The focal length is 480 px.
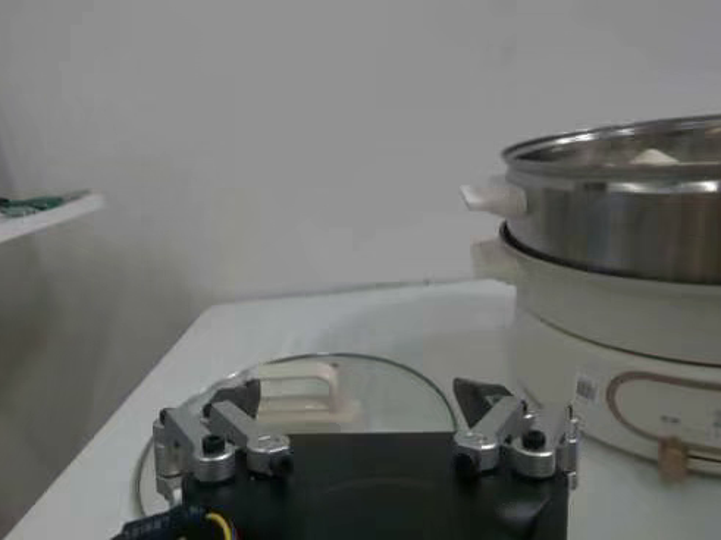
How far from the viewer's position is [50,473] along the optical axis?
0.947 meters

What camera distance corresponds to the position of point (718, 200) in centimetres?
27.9

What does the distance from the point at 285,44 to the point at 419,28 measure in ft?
0.605

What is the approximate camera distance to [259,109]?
2.298ft

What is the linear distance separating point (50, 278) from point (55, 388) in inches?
8.86

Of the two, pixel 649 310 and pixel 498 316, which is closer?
pixel 649 310

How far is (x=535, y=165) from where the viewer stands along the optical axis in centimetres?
35.8

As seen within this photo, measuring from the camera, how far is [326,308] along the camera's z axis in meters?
0.718

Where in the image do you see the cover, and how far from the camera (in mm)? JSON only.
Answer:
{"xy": [298, 391], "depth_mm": 420}

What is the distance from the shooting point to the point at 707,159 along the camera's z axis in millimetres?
495

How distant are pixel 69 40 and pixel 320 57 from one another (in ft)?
1.240

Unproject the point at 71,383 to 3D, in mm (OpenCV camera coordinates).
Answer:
(-546, 214, 872)

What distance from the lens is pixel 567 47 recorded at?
649mm

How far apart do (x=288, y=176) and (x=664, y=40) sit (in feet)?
1.744

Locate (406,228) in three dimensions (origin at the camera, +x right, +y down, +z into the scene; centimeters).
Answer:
(6.8, -6.3, 74.1)

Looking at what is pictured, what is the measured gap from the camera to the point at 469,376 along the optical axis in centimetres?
50.3

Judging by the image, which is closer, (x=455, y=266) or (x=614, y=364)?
(x=614, y=364)

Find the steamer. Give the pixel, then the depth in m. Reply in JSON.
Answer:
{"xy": [680, 206], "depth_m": 0.289}

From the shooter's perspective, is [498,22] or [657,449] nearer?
[657,449]
